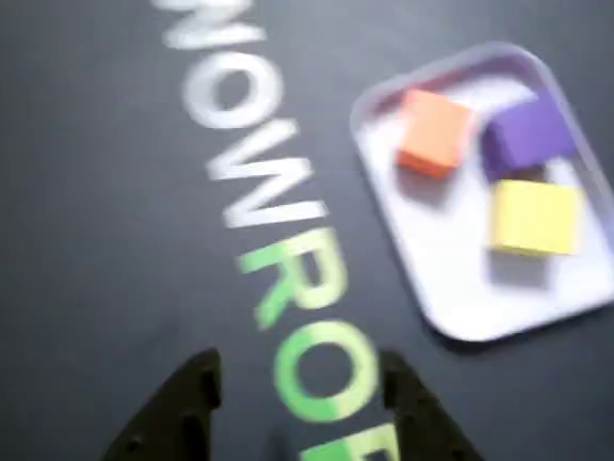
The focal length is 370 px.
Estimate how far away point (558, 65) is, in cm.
16.1
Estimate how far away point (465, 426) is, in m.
0.14
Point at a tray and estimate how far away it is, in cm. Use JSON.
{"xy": [461, 317], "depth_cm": 14.8}
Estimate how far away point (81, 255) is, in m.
0.16
